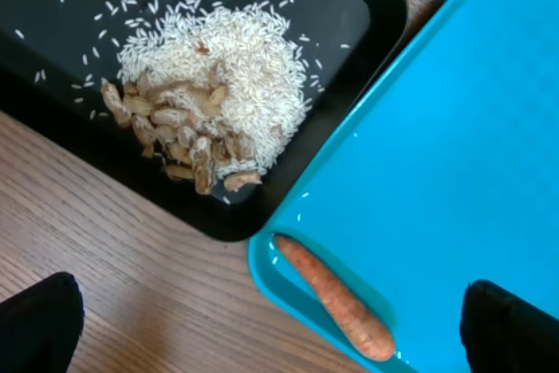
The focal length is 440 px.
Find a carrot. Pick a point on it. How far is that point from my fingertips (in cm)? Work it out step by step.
Where the fingertips would meet: pixel (269, 297), depth ≈ 9.5 cm
Carrot: pixel (369, 336), depth ≈ 30.6 cm
Ahead = object depth − fingertip depth = 30.6 − 9.5 = 21.1 cm
Right of the fingertips ≈ 6.9 cm
Down from the fingertips ≈ 10.2 cm
Total distance = √(ahead² + right² + down²) = √(21.1² + 6.9² + 10.2²) = 24.4 cm
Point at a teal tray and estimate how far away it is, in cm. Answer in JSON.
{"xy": [506, 169], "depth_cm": 31.4}
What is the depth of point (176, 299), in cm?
32.2
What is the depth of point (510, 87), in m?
0.301
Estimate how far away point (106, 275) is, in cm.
31.4
